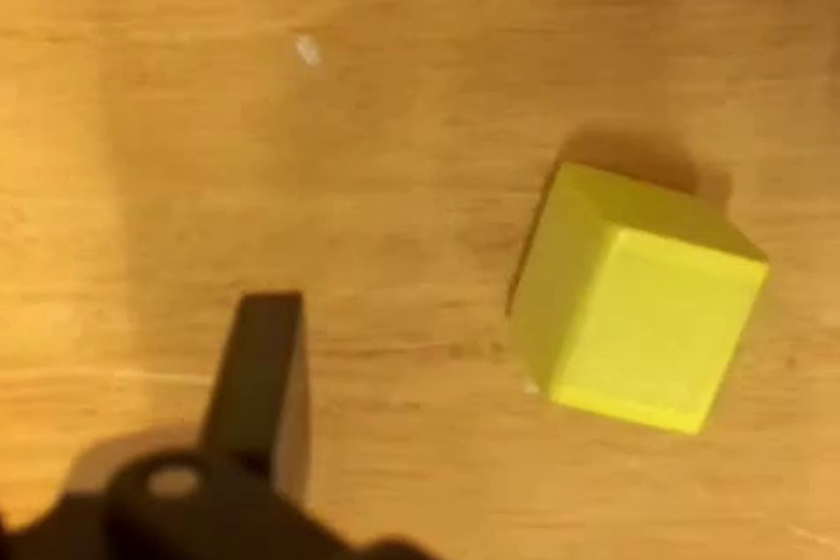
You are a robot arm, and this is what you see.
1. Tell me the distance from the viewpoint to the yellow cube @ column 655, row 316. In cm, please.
Approximately 21.5 cm.
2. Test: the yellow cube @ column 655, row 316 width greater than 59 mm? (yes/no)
No.
